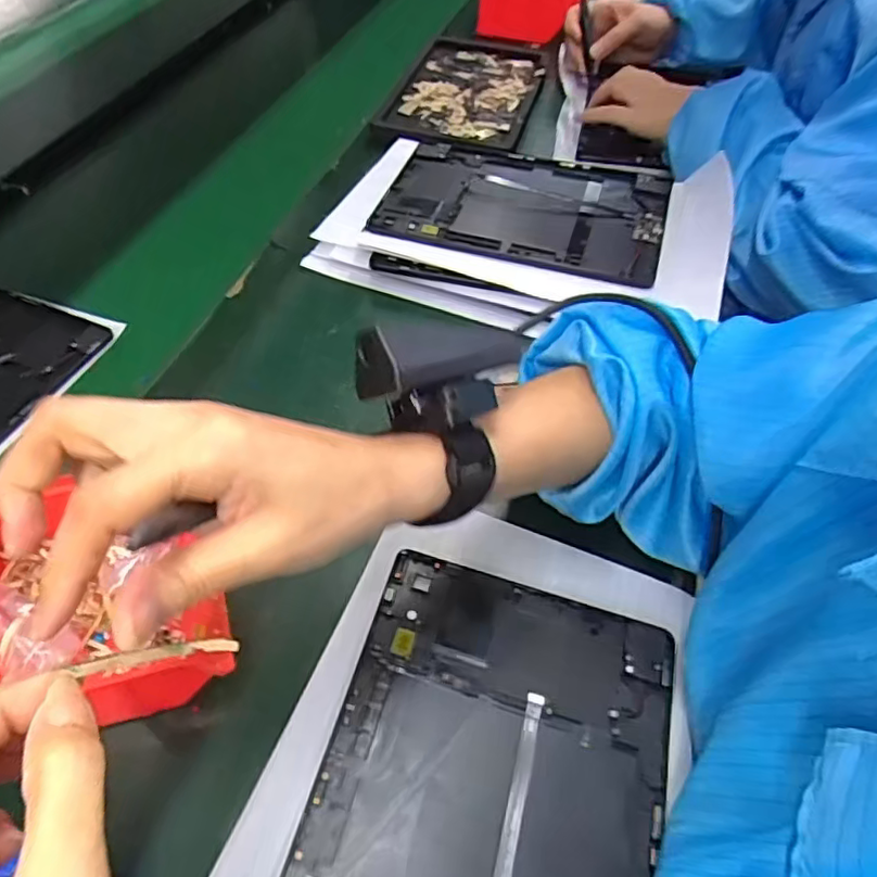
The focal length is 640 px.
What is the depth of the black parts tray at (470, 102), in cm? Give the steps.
Endpoints: (373, 123), (541, 56)
Real size ≈ 21.5 cm
Apparent size = √((541 − 373)² + (123 − 56)²) = 181 px
Distance from the camera = focal length × real size ÷ apparent size = 640 × 21.5 ÷ 181 = 76.0 cm
